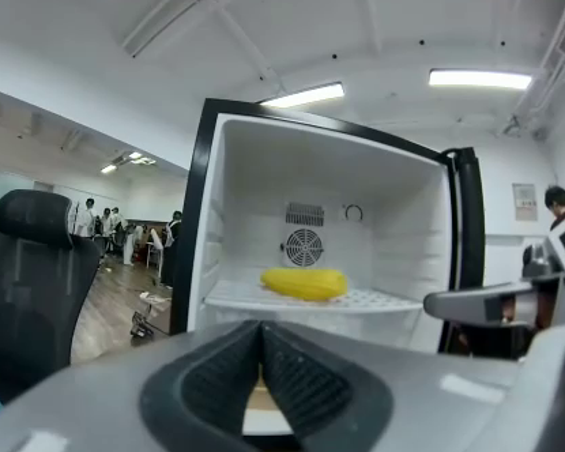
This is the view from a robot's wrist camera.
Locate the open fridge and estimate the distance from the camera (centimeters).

(237, 206), 43 centimeters

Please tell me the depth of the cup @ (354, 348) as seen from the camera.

No cup in view

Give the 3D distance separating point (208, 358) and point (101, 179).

About 563 centimeters

